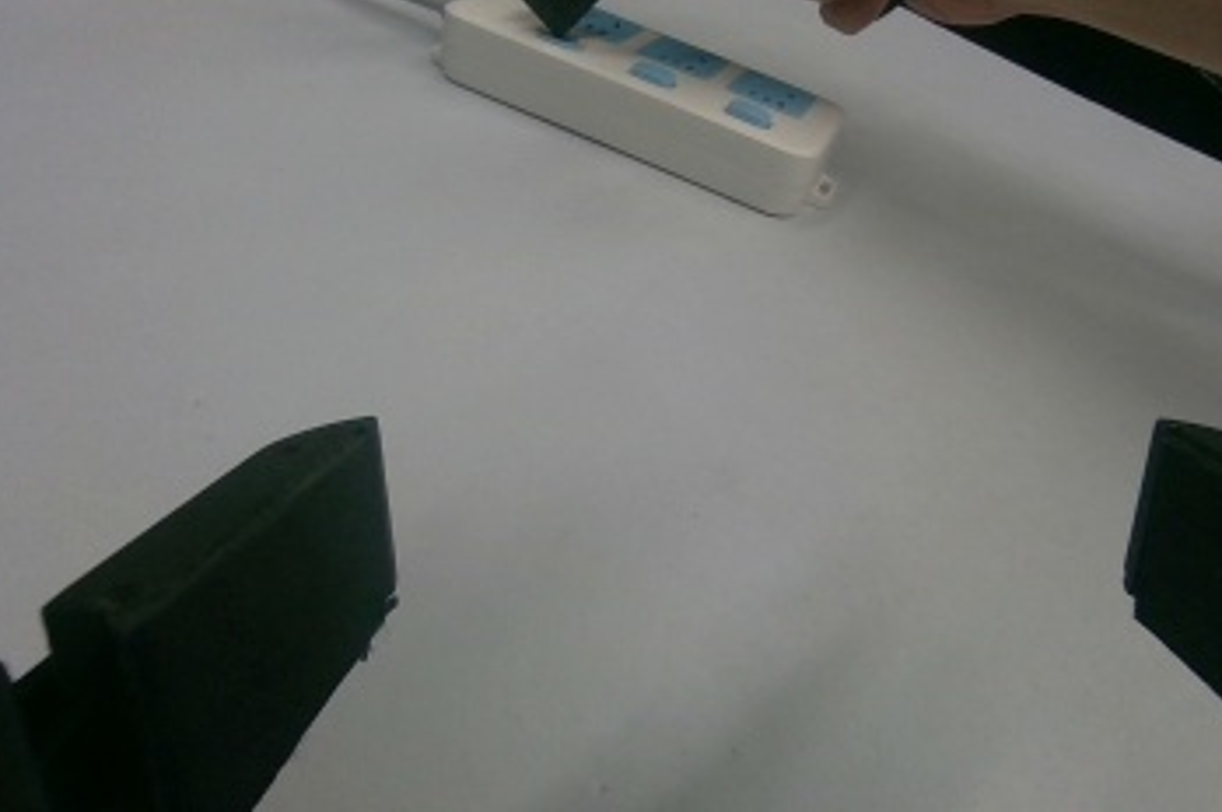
the power strip depth (from camera) = 29.7 centimeters.
the power strip measured length = 16.6 centimeters.
